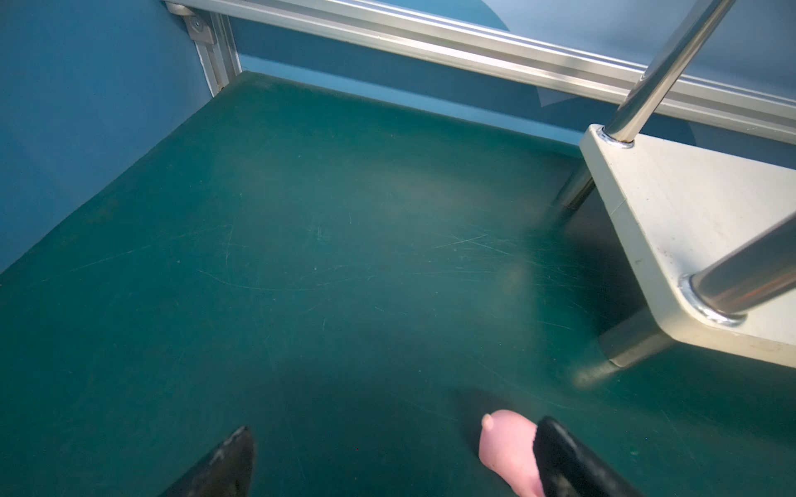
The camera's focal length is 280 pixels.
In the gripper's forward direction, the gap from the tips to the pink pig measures twenty-eight millimetres.
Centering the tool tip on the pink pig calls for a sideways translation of fifty-eight millimetres to the right.
